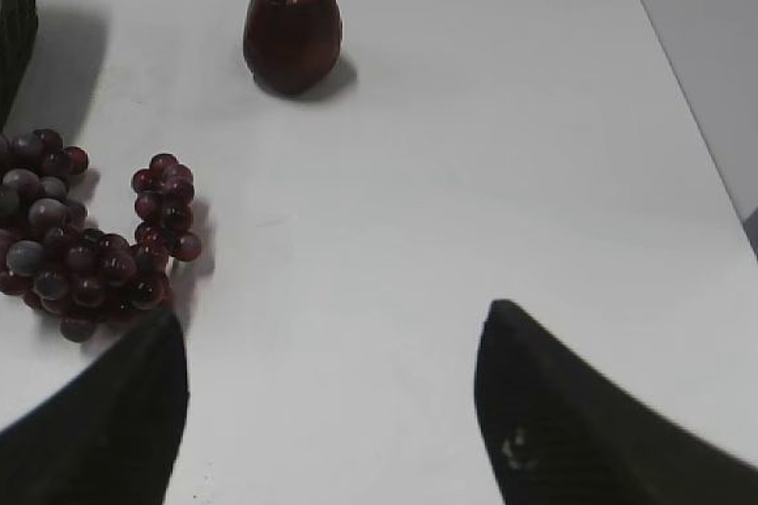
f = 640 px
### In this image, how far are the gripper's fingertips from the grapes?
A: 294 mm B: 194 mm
A

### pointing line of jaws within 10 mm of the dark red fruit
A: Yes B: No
B

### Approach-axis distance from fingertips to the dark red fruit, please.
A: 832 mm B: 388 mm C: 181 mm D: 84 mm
B

